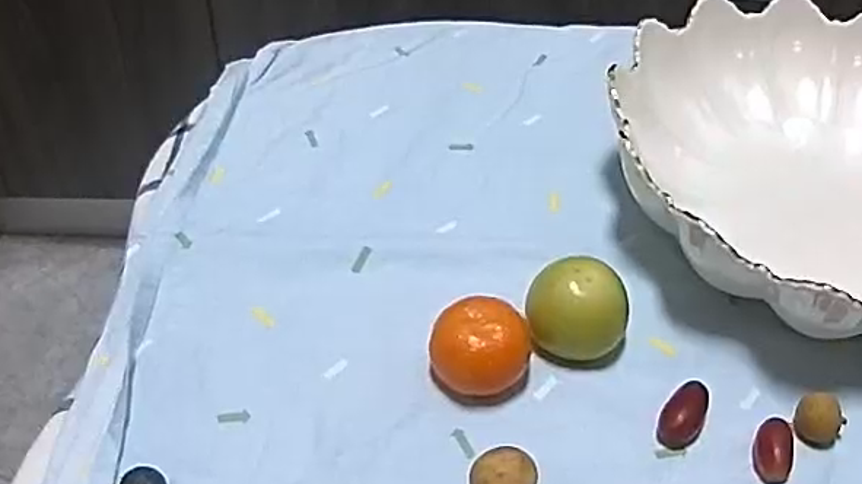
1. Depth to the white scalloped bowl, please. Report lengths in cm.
Roughly 50.1 centimeters.
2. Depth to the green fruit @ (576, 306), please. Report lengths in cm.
Roughly 39.1 centimeters.
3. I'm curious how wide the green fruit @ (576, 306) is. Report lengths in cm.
Roughly 4.6 centimeters.
